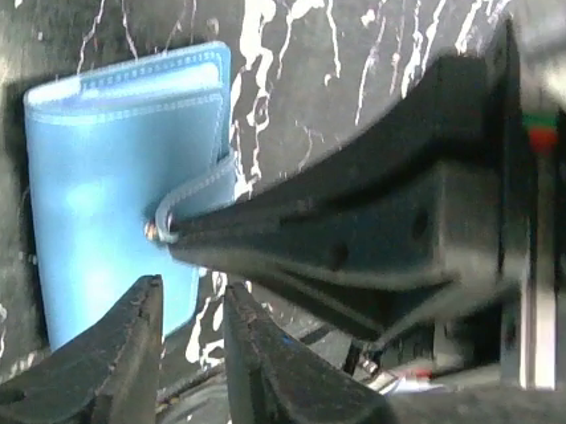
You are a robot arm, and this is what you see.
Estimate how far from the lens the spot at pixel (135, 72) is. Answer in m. 0.180
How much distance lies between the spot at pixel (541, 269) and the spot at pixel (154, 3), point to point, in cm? 13.4
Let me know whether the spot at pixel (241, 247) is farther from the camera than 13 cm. yes
